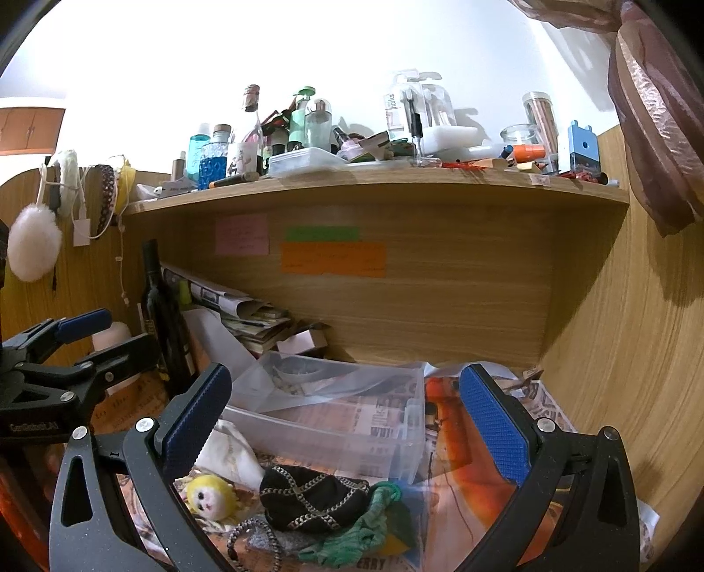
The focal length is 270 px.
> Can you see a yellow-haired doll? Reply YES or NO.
YES
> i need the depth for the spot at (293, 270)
About 52.2 cm
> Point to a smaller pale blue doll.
This image doesn't seem to have a smaller pale blue doll in it.
